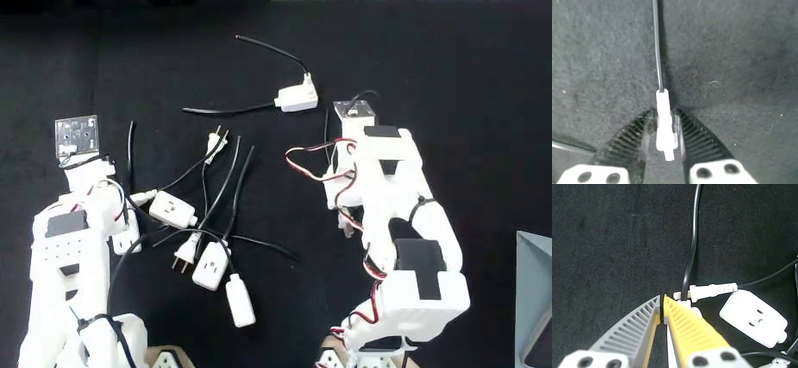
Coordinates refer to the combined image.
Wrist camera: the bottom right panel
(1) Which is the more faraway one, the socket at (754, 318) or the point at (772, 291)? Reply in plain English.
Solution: When the socket at (754, 318) and the point at (772, 291) are compared by camera distance, the farther is the point at (772, 291).
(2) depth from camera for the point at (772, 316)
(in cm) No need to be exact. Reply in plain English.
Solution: From where the picture was taken, the point at (772, 316) is about 14 cm away.
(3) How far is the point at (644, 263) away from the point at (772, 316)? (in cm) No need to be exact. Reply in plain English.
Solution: The direct distance between the point at (644, 263) and the point at (772, 316) works out to 12 cm.
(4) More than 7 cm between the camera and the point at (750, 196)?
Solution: Yes
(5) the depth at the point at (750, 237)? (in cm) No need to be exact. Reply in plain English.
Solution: The range from the camera to the point at (750, 237) is 16 cm.
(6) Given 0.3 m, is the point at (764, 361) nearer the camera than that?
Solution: Yes
